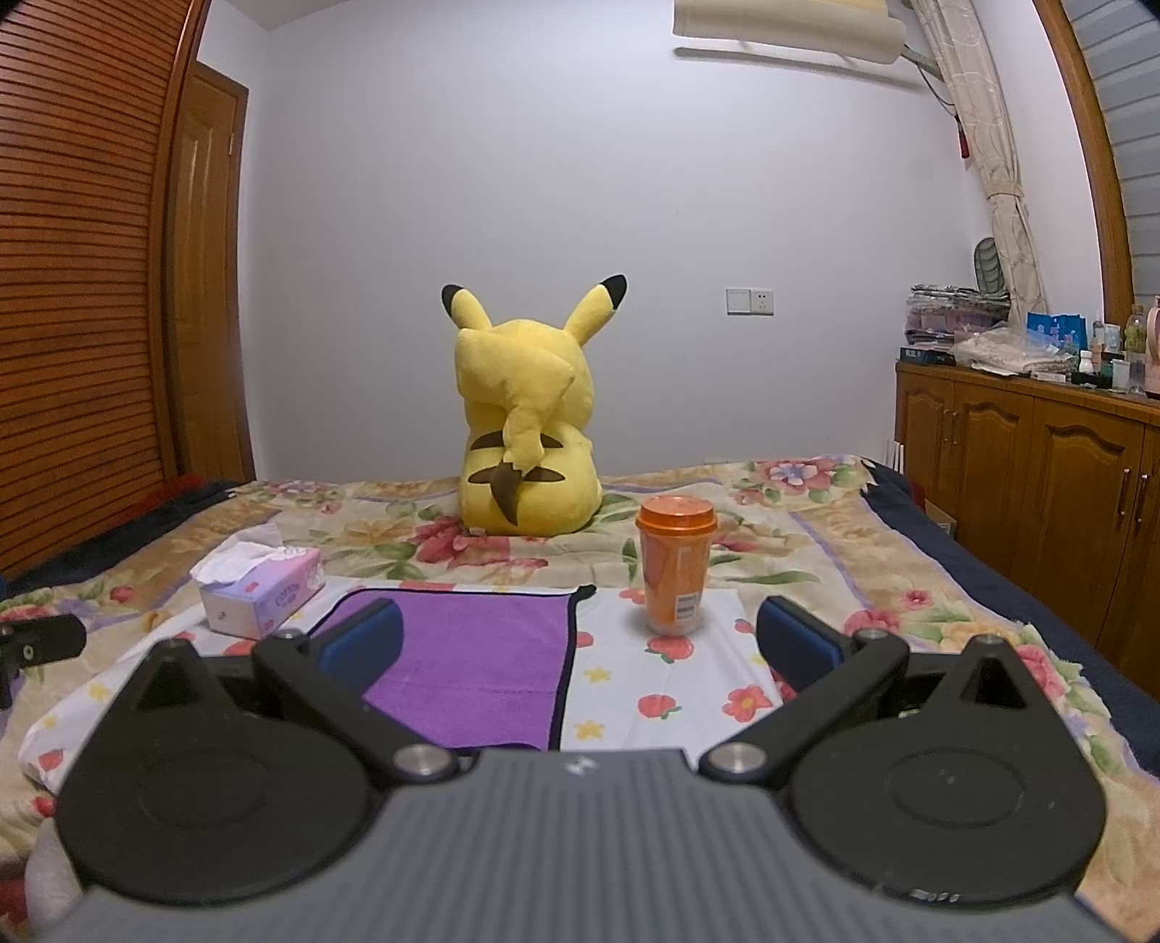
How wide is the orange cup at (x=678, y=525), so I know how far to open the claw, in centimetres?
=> 6.3 centimetres
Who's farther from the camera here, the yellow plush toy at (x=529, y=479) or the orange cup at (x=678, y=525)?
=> the yellow plush toy
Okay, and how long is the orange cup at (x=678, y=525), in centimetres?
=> 14.2 centimetres
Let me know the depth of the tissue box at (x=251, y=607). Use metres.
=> 0.484 metres
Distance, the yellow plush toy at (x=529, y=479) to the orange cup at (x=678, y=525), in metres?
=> 0.380 metres
